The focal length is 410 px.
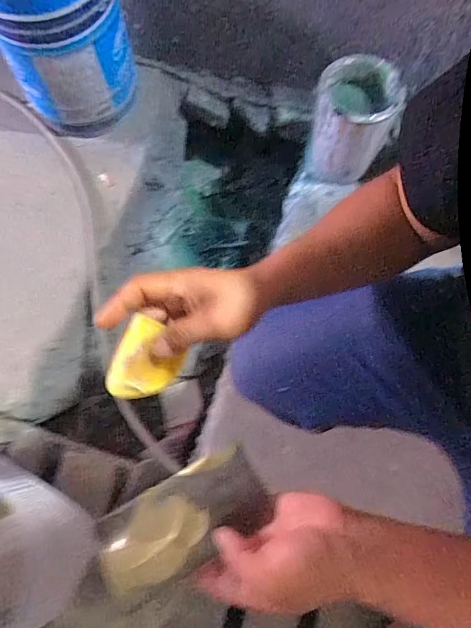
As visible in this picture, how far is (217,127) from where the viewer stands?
3.860 ft

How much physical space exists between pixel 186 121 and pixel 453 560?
1183 mm

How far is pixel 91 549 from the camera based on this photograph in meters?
0.512

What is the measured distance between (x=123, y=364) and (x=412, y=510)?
2.047 ft

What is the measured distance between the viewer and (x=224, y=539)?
30.0 centimetres

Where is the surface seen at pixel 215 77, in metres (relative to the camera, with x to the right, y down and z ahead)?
(-0.055, -0.657, 1.138)

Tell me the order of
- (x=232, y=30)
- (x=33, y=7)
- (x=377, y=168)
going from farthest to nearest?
(x=232, y=30) → (x=377, y=168) → (x=33, y=7)

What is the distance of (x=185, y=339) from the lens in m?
0.333

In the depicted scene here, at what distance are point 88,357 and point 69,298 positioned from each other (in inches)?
6.02

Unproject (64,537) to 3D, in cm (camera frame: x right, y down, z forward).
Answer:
(-20.4, 26.7, 49.0)

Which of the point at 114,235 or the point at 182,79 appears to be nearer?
the point at 114,235

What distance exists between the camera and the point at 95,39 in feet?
2.741

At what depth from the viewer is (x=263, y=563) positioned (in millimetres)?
285

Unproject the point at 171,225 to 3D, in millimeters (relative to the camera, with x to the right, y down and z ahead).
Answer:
(-184, -255, 1175)

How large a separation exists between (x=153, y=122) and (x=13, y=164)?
0.371 metres

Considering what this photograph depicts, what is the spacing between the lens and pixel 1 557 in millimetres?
398

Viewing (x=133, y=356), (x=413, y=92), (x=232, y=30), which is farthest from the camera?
(x=232, y=30)

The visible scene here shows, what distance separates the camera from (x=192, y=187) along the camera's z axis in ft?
4.186

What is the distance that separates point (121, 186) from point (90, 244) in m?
0.169

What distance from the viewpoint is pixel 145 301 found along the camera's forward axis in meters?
0.323

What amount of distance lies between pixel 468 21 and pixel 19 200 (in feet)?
3.324

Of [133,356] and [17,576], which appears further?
[17,576]

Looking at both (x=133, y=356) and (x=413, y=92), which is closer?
(x=133, y=356)
